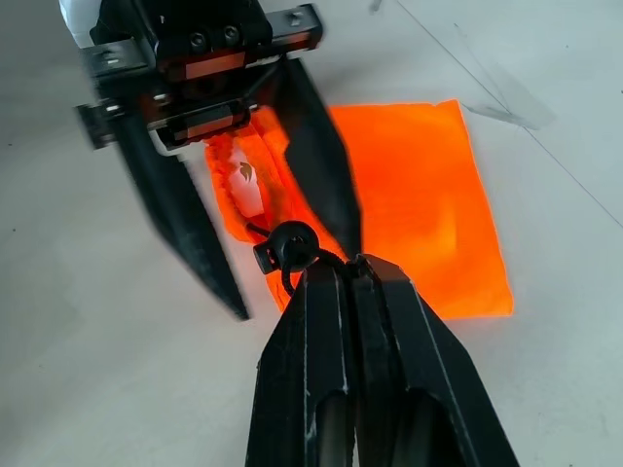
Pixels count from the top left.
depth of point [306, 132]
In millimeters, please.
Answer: Point [306, 132] has a depth from the camera of 140 mm.
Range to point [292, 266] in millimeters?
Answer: The camera's distance to point [292, 266] comes out to 115 mm.
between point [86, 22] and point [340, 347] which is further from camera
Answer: From the camera's viewpoint, the farther of point [86, 22] and point [340, 347] is point [86, 22].
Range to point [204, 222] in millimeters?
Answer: In camera coordinates, point [204, 222] has a depth of 114 mm.
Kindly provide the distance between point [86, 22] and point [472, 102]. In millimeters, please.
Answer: The distance separating point [86, 22] and point [472, 102] is roughly 263 mm.
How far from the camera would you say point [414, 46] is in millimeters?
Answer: Point [414, 46] sits 308 mm from the camera.
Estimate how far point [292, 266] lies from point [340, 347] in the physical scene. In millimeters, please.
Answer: The real-world distance between point [340, 347] and point [292, 266] is approximately 54 mm.
